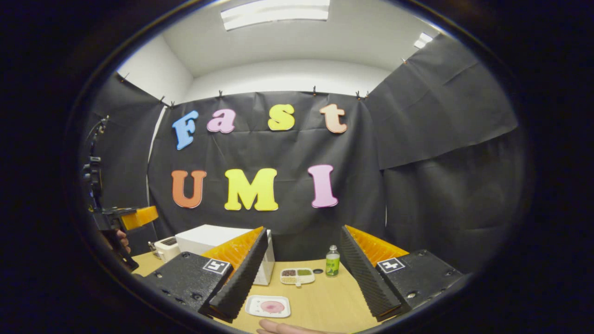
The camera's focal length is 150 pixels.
1. Camera-to-spot at pixel 237,103 range?
roughly 97.7 cm
2. Camera-to-spot at pixel 314,228 range?
roughly 82.1 cm
3. Camera-to-spot at pixel 257,216 range?
roughly 82.4 cm
4. Camera-to-spot at pixel 258,117 range?
roughly 96.9 cm
5. Camera-to-spot at pixel 359,80 range?
roughly 151.2 cm
6. Camera-to-spot at pixel 242,251 range?
roughly 9.7 cm
7. Say the depth of the spot at pixel 302,153.
roughly 92.0 cm
